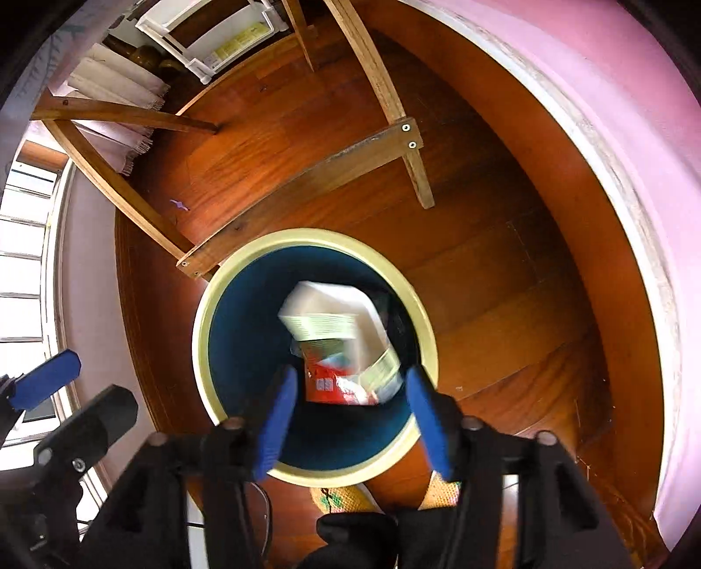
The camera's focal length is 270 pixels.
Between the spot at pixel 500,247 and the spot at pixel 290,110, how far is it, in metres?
0.563 metres
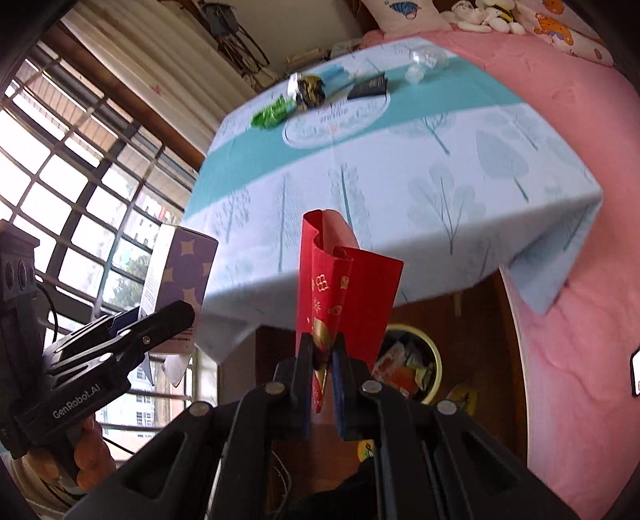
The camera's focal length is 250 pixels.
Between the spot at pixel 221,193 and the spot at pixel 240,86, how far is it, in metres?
0.817 metres
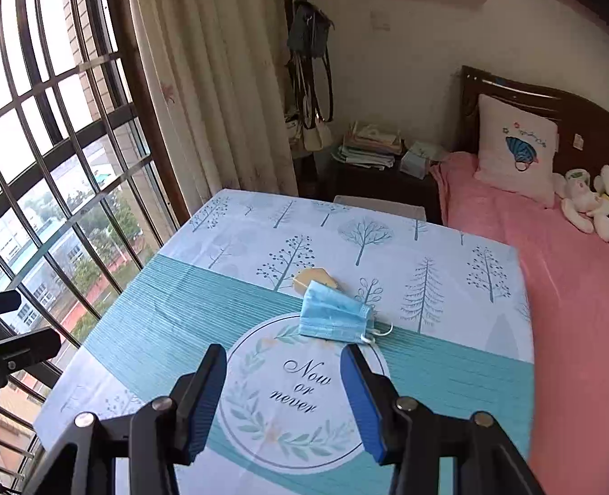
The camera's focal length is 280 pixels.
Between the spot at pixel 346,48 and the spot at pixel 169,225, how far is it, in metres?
1.099 metres
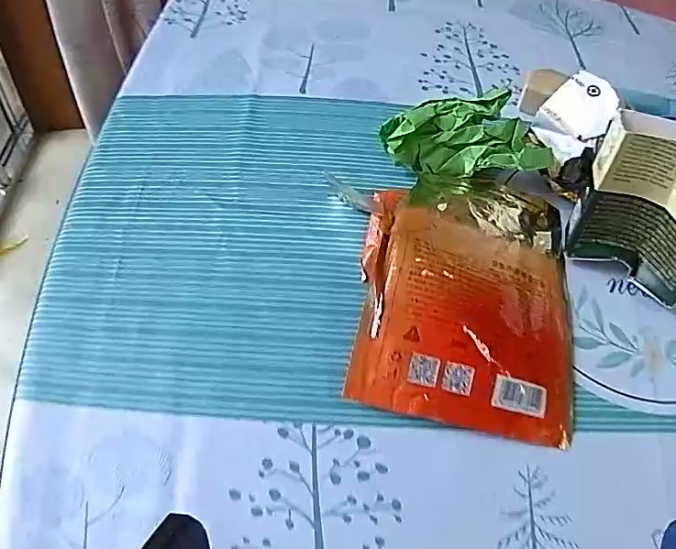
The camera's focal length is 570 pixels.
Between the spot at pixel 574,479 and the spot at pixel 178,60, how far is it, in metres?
0.388 metres
